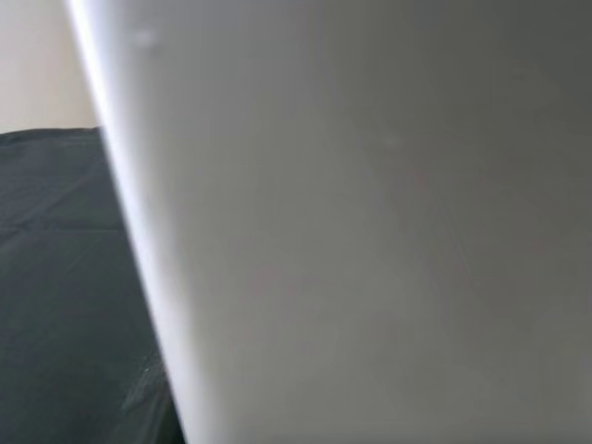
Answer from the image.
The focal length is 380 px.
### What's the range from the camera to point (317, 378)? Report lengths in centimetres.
It's 4.7 centimetres away.

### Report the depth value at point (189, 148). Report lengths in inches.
Looks like 1.9 inches.

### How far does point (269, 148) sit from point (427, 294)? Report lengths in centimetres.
approx 2.9 centimetres

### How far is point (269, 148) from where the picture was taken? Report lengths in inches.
It's roughly 2.2 inches from the lens.

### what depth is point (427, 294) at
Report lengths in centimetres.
Depth: 4.6 centimetres.

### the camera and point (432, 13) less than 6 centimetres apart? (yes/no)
Yes

